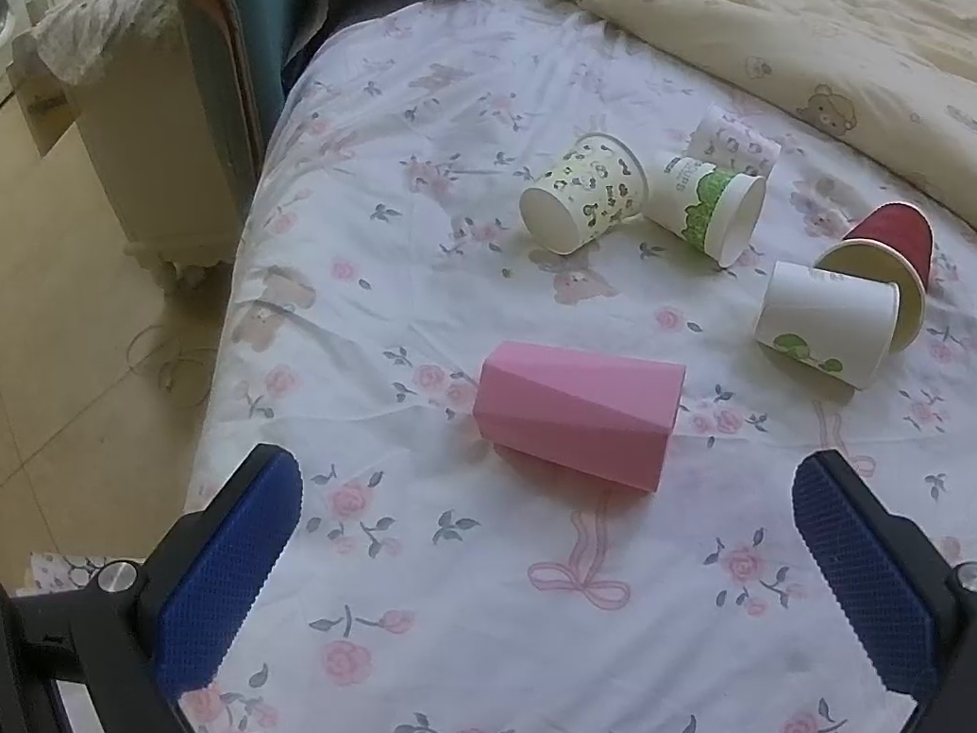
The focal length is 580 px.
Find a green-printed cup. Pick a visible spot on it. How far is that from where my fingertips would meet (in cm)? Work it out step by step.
Where the fingertips would meet: at (544, 437), depth ≈ 13.1 cm
Green-printed cup: at (712, 206), depth ≈ 38.5 cm
Forward = object depth − fingertip depth = 38.5 − 13.1 = 25.4 cm
Right of the fingertips ≈ 11.4 cm
Down from the fingertips ≈ -8.9 cm
Total distance = √(forward² + right² + down²) = √(25.4² + 11.4² + (-8.9)²) = 29.2 cm
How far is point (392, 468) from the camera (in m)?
0.279
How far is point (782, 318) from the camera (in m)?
0.328
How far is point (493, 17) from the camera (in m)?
0.719
